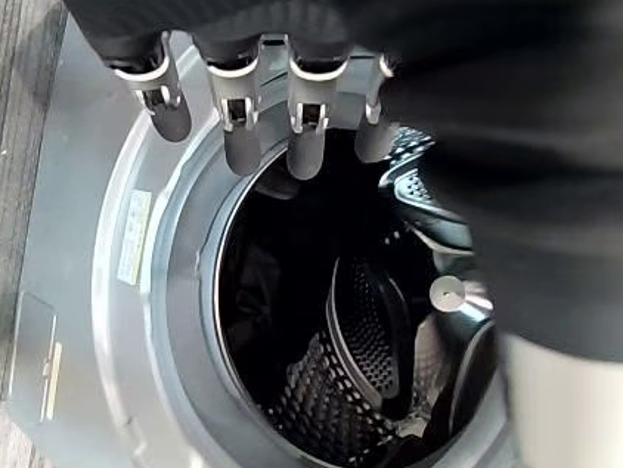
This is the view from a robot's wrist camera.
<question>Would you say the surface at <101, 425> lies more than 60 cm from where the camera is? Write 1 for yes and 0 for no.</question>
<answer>0</answer>
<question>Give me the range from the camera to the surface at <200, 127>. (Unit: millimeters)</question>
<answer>376 mm.</answer>
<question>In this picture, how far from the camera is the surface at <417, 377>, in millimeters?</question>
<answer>626 mm.</answer>
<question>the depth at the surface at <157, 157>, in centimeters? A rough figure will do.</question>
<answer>39 cm.</answer>
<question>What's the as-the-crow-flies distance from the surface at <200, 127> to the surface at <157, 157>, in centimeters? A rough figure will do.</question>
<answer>5 cm.</answer>
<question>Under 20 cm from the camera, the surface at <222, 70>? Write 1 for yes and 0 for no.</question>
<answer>1</answer>
